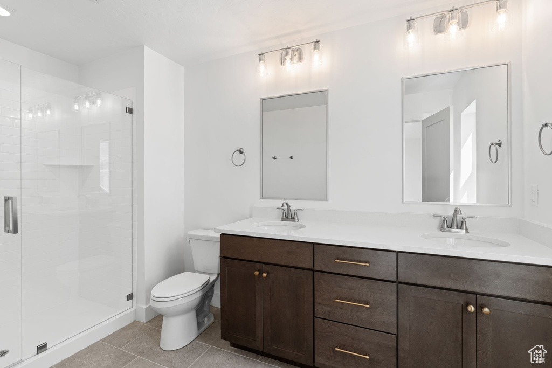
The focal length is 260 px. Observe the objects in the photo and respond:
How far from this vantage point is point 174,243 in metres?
2.66

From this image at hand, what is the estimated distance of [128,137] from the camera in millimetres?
2357

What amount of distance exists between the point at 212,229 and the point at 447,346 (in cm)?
202

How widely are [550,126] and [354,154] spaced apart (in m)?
1.06

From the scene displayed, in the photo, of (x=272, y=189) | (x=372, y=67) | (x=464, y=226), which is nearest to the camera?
(x=464, y=226)

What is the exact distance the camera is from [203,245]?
7.70 ft

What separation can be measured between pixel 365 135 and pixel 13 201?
2.44 m

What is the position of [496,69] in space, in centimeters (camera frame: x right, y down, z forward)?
(141, -73, 166)

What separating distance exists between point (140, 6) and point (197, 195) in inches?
63.8

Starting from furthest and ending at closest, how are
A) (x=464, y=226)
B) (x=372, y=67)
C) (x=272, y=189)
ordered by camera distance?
(x=272, y=189) > (x=372, y=67) > (x=464, y=226)

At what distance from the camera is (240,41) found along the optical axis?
7.46ft

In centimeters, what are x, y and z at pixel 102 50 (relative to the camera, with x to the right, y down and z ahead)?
(-161, -123, 240)

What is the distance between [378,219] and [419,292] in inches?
26.5

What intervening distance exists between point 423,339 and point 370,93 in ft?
5.31

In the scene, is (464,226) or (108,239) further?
(108,239)

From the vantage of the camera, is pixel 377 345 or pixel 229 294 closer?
pixel 377 345

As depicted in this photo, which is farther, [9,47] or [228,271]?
[9,47]

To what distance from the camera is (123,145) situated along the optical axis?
234 centimetres

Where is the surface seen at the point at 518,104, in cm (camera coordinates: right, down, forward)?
(151, -49, 162)

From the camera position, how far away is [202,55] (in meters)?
2.53

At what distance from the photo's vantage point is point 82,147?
2119mm

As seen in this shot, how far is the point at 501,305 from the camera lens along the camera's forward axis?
120cm

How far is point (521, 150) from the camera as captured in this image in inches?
63.5
